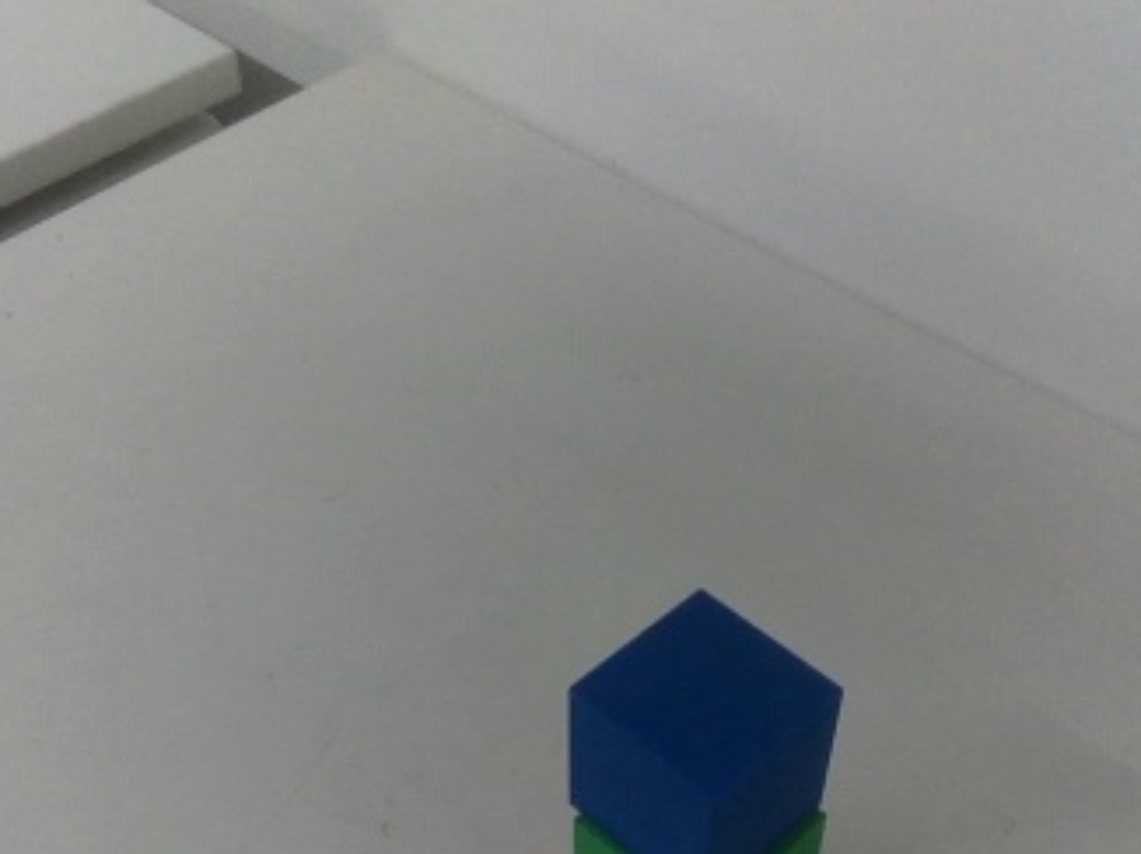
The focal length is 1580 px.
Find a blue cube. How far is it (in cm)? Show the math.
Position in the image: (708, 712)
Endpoints: (615, 837), (779, 646)
Size in the image = √((779 − 615)² + (837 − 646)²) = 252 px
Real size ≈ 6.5 cm
Depth = focal length × real size / size in the image = 1580 × 6.5 / 252 = 40.8 cm
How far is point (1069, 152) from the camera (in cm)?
61.8
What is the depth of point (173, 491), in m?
0.635
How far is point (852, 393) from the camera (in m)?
0.682
